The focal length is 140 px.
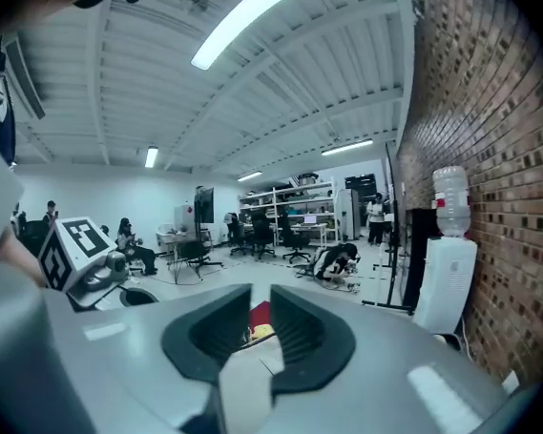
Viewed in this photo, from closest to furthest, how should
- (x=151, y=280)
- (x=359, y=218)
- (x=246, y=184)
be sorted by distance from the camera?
1. (x=151, y=280)
2. (x=359, y=218)
3. (x=246, y=184)

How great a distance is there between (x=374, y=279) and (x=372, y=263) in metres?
0.70

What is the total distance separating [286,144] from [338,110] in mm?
1662

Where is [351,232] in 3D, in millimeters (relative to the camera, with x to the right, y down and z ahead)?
(2760, 527, 4653)

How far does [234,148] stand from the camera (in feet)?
11.81

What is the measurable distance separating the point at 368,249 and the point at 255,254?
3062 mm

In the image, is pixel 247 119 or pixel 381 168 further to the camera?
pixel 381 168

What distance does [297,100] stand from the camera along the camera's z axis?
78.15 inches

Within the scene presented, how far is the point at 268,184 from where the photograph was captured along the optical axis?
17.372 feet

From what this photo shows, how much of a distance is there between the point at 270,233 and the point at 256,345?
369.4 cm

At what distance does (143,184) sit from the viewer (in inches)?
132.74

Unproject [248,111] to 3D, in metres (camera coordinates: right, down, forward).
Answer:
(-0.384, -1.886, 2.198)

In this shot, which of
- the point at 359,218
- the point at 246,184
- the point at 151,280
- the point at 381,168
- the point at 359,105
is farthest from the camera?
the point at 246,184

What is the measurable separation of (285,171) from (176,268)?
13.441 ft

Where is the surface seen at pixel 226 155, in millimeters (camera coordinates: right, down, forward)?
(-1318, -1852, 3959)

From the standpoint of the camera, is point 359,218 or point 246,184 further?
point 246,184

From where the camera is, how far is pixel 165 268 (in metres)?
2.72

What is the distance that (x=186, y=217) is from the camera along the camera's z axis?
12.633 ft

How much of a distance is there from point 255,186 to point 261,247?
2.53 m

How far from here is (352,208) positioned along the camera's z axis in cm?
457.9

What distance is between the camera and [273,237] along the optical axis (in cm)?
395.3

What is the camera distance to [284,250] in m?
4.11

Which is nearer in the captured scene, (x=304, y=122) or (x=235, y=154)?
(x=304, y=122)
